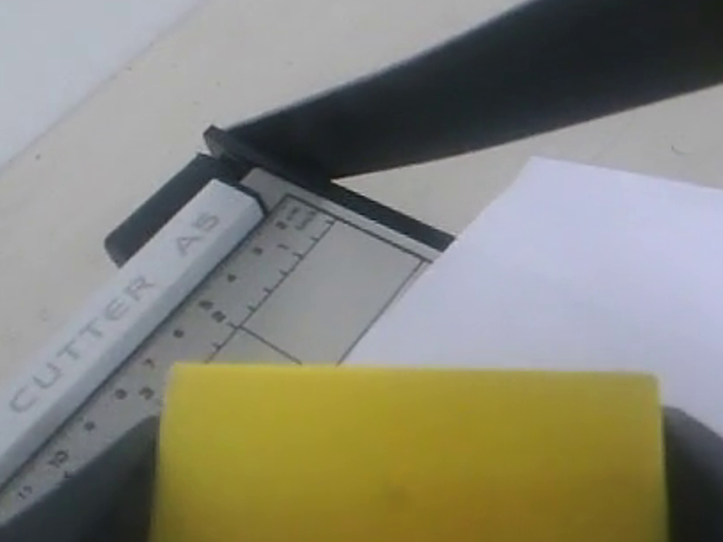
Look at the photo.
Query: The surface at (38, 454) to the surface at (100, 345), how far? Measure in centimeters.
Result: Just about 3.0 cm.
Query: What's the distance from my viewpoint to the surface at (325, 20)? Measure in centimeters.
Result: I'd say 37.9 cm.
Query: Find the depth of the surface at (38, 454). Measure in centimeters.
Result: Its depth is about 22.6 cm.
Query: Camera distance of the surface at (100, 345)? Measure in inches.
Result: Somewhere near 9.1 in.
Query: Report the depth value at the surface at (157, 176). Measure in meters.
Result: That's 0.354 m.
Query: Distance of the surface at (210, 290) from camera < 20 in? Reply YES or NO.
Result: YES.
